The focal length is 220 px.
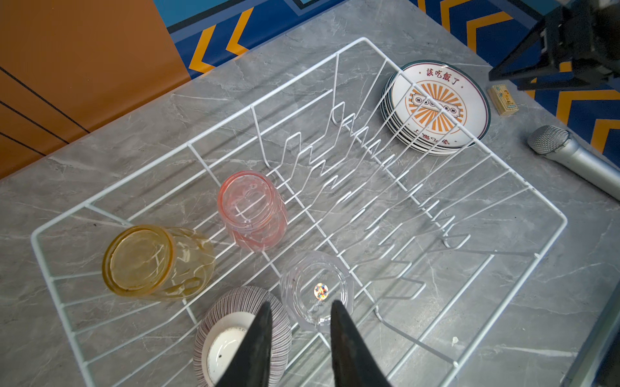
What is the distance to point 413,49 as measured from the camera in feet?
1.585

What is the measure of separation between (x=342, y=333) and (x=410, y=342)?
298 mm

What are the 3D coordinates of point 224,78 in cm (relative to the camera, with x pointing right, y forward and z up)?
(-15.1, 42.2, 20.2)

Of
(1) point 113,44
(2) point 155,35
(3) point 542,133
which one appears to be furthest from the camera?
(3) point 542,133

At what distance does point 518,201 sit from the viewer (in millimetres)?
374

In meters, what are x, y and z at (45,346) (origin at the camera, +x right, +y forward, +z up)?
(-0.320, 0.270, -0.183)

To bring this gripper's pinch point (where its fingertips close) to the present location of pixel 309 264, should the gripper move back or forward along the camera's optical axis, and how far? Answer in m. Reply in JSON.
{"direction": "forward", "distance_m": 0.116}

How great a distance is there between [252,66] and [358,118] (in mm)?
234

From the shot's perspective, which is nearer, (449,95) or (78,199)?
(78,199)

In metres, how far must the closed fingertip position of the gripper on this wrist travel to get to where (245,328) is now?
0.158

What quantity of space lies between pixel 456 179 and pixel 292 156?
284 mm

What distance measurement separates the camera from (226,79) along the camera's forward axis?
0.422 meters

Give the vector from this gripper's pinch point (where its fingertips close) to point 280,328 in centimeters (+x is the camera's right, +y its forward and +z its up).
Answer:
(-2.4, 15.2, -9.6)

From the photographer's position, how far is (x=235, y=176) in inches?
9.34

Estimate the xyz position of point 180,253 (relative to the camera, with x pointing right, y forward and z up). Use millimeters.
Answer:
(-121, 217, -60)

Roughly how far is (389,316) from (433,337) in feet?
0.205

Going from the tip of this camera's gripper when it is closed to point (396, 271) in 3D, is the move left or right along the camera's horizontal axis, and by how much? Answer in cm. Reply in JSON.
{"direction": "right", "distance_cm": 14.1}

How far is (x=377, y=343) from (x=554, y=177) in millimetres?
430

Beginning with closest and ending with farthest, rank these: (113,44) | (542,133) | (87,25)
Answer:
(87,25) < (113,44) < (542,133)

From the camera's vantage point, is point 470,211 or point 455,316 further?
point 470,211

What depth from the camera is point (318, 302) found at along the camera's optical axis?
202 millimetres

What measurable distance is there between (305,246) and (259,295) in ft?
0.314

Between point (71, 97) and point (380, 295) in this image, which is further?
point (71, 97)

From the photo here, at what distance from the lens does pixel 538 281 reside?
33.1 cm

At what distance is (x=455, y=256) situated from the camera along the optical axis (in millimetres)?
337

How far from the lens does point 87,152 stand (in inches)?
14.03

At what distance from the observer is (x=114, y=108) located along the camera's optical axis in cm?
39.0
